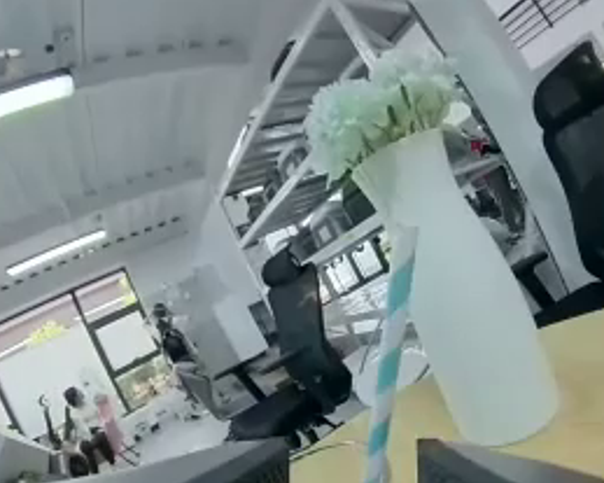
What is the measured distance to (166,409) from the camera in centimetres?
409.8

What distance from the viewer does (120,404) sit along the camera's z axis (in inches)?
155.80

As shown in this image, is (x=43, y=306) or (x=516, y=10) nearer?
(x=43, y=306)

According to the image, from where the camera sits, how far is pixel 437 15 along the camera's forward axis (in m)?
1.38

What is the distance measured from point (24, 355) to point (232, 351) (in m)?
2.75

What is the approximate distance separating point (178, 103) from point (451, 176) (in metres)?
3.30

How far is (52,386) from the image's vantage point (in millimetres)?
3852

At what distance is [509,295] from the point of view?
0.22 meters

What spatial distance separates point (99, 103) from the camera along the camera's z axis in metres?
2.56

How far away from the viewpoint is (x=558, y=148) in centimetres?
98.4

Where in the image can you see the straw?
(388, 355)

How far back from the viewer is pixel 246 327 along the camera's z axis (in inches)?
195.09

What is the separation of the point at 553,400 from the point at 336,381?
1.43 meters

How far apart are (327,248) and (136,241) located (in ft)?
11.16

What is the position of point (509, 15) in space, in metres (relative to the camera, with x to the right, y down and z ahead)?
(3.563, -4.138, 5.117)

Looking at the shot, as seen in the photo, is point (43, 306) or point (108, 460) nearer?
point (108, 460)

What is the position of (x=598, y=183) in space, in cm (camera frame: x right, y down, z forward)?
(88.2, -19.4, 84.7)

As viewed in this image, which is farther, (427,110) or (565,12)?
(565,12)
